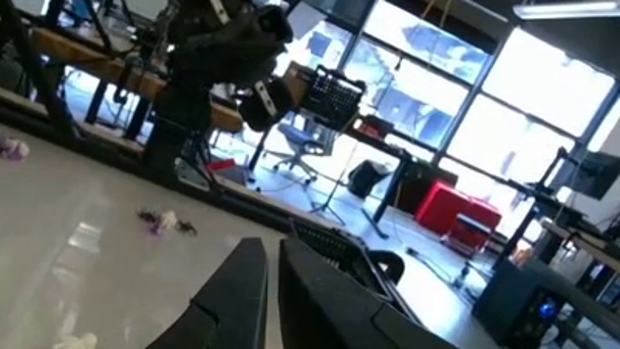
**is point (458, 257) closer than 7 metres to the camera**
Yes

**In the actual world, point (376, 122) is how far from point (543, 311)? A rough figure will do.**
148 centimetres

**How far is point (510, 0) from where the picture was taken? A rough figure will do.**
361 centimetres

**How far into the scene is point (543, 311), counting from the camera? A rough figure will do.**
226 centimetres

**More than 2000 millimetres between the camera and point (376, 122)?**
Yes

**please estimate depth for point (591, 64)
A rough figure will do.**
357 centimetres

